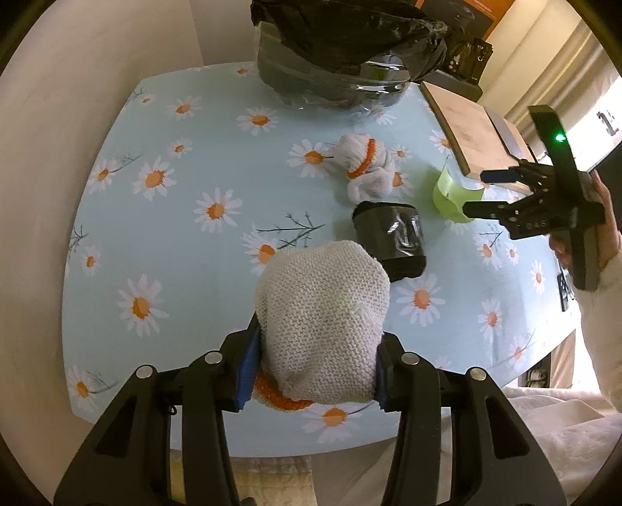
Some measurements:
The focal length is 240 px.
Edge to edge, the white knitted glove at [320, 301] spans 50mm.
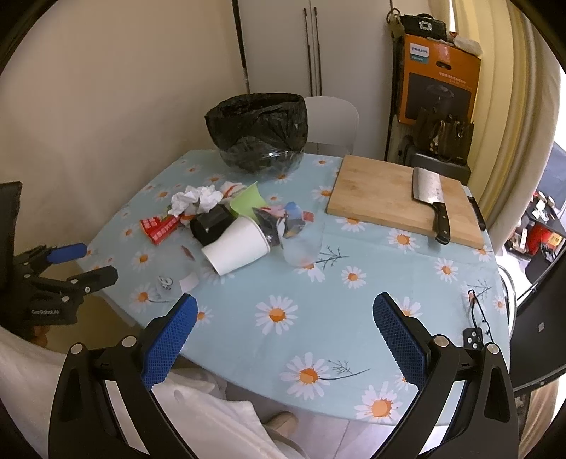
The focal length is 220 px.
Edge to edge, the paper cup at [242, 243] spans 63mm.
